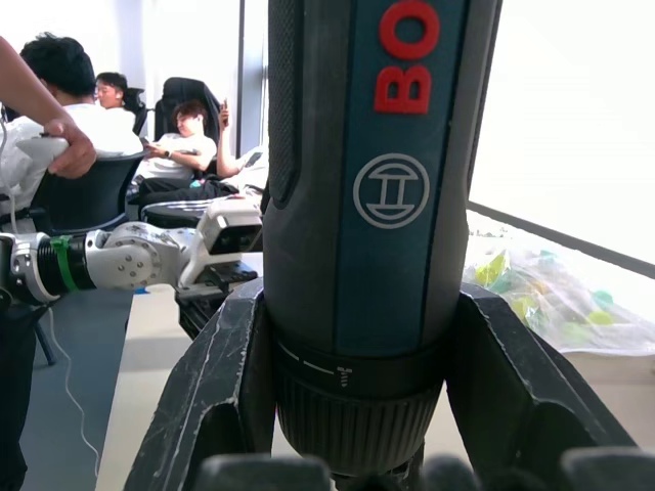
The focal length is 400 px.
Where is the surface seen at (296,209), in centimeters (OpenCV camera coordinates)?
(-0.5, -0.5, 6.4)

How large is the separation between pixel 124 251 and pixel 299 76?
1.260 ft

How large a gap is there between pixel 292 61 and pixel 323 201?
21 mm

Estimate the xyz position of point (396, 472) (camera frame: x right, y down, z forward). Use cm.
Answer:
(1.6, 5.5, 9.6)

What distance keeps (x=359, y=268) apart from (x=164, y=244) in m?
0.370

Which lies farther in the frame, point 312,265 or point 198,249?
point 198,249

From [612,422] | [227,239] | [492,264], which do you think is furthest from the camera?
[492,264]

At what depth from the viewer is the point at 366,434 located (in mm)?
78

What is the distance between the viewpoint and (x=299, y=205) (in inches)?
2.50

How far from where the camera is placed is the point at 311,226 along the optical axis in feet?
0.208

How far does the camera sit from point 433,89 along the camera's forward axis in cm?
5.7

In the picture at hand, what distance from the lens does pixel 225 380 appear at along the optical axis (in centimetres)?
6.0

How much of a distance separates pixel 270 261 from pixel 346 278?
0.050 ft

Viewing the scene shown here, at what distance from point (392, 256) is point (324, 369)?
25mm

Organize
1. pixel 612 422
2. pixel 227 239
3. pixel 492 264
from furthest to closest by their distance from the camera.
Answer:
pixel 492 264, pixel 227 239, pixel 612 422

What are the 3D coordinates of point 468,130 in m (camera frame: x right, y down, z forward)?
(0.021, -0.017, 0.061)

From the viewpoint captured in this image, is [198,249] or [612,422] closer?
[612,422]

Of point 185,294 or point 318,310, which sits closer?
point 318,310

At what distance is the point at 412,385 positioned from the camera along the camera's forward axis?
74mm

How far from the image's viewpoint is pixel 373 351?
7.0cm

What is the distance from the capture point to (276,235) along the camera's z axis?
0.069 metres

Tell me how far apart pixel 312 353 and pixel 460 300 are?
0.032 meters

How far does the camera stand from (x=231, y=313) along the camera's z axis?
0.244ft
